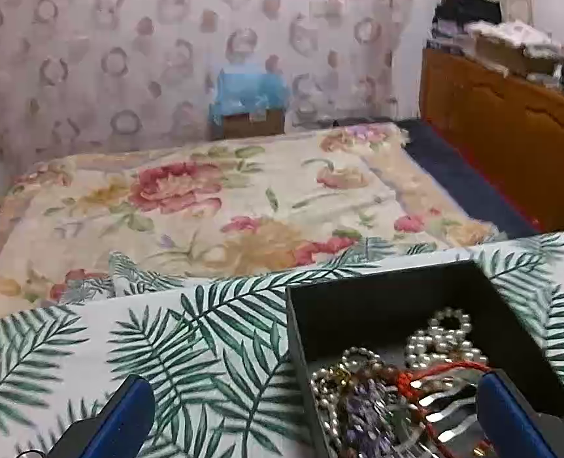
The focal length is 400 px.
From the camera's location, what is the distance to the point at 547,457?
6.1 centimetres

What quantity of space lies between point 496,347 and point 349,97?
1.996 metres

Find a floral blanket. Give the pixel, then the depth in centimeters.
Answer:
(219,205), 100.2 centimeters

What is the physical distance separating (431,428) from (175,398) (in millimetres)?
154

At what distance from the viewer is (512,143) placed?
1.487 m

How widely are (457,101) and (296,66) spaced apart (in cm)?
82.9

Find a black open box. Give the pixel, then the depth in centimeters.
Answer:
[376,299], 24.2 centimeters

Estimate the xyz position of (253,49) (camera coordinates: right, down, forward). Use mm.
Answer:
(-153, -898, 1873)

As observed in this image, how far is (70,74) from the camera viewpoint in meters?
1.678

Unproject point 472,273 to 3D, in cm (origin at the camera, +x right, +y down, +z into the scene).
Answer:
(12.5, 2.8, 24.2)

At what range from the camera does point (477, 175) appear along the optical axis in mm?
1093

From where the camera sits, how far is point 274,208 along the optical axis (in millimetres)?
987

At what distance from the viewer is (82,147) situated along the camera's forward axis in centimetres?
188.0

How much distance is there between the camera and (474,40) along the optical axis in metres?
1.601

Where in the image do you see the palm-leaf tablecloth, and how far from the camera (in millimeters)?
[200, 342], 268 millimeters

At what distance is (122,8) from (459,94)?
1681 millimetres

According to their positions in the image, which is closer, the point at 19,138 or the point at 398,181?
the point at 398,181

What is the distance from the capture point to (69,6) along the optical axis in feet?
4.920

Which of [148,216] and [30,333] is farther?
[148,216]
